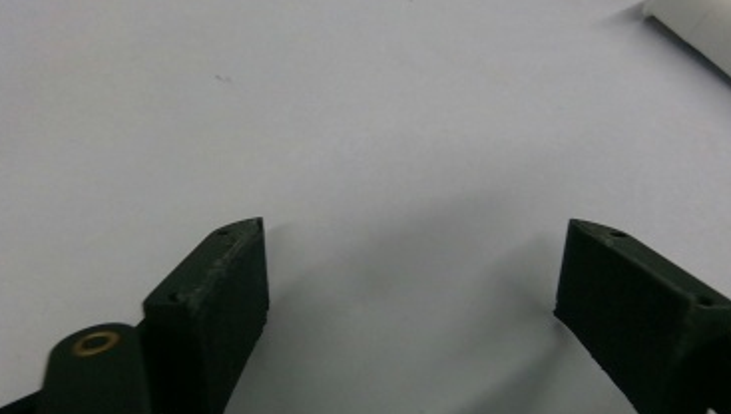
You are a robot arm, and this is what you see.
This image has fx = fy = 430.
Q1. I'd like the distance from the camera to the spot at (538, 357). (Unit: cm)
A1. Approx. 10.5cm.

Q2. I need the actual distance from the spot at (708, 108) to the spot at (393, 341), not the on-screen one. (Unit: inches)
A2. Approx. 5.0in.

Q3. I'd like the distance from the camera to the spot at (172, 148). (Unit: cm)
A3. Approx. 13.6cm.

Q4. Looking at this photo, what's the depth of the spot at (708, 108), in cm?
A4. Approx. 13.6cm.

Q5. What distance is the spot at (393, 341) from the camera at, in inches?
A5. Approx. 4.3in.

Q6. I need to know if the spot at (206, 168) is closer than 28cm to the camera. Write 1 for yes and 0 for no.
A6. 1

